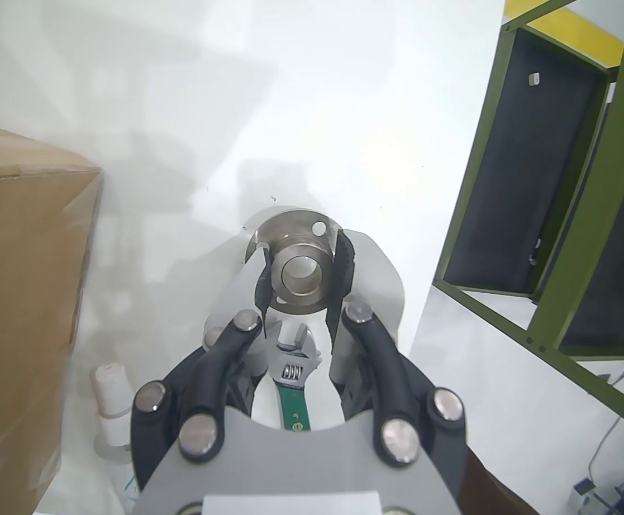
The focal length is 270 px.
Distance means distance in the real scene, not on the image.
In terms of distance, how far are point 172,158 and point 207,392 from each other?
0.377ft

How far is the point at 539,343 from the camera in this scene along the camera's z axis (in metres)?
0.452

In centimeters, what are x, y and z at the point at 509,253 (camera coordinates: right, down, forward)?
(56.4, -1.1, 75.4)

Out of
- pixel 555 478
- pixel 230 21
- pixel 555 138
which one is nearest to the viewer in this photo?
pixel 230 21

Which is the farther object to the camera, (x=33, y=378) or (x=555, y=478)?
(x=555, y=478)

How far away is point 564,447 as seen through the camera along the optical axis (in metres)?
1.416

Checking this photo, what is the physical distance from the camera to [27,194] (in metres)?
0.082

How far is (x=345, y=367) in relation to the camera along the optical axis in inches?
3.45

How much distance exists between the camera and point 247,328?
0.084 metres

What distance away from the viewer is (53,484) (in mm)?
188

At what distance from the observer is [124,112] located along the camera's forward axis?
12.1 centimetres

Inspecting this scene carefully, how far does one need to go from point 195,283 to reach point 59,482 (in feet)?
0.713

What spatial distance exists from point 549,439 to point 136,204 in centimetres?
213.0

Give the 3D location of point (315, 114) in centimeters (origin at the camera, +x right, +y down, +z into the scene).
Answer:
(0.1, -7.3, 13.5)

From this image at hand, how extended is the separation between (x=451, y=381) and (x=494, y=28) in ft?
4.106

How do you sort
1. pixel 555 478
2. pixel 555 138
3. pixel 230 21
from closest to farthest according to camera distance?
pixel 230 21, pixel 555 138, pixel 555 478

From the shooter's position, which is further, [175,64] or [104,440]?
[104,440]

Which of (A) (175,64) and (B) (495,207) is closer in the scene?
(A) (175,64)

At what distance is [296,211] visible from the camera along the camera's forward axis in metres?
0.134

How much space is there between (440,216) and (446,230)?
10 mm

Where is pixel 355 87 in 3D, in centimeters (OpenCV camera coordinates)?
(2.1, -8.7, 13.3)

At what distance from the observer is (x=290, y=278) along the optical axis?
0.413 feet
